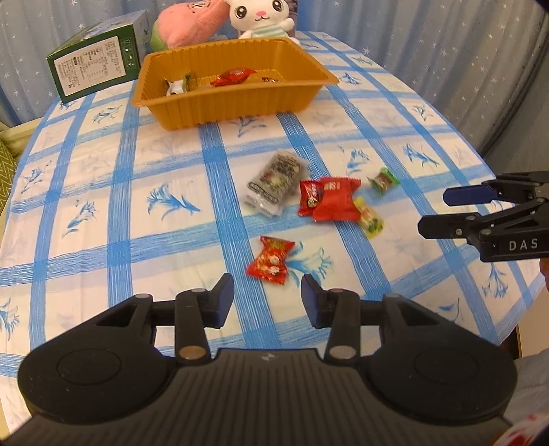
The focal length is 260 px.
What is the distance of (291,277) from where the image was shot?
8.91 inches

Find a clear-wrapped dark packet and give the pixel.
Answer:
(276, 183)

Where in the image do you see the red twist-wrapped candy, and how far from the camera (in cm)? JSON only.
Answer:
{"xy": [271, 260], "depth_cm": 21.9}

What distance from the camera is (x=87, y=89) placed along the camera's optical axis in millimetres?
391

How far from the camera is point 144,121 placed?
0.341m

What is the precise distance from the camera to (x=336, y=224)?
260 millimetres

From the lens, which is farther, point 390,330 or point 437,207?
point 437,207

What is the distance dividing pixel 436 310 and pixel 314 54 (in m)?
0.576

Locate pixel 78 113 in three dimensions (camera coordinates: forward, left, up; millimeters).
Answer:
(362, 366, 201)

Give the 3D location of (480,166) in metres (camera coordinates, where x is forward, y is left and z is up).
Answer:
(0.339, -0.388, 0.092)

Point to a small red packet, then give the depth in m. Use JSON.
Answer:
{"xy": [308, 198], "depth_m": 0.259}

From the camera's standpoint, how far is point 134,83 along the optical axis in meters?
0.414

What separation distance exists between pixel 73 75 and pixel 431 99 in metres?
1.265

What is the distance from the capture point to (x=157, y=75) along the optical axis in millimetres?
362

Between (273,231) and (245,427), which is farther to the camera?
(273,231)

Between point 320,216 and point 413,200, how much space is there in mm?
137

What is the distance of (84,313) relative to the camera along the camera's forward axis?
0.616ft

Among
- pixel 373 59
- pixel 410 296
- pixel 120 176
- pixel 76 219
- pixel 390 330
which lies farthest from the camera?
pixel 373 59

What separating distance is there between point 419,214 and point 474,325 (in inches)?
5.98

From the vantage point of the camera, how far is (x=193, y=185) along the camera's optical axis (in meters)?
0.279

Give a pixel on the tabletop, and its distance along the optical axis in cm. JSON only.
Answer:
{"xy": [102, 192], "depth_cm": 26.6}

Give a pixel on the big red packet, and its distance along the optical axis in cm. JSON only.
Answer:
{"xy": [334, 199], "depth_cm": 24.8}
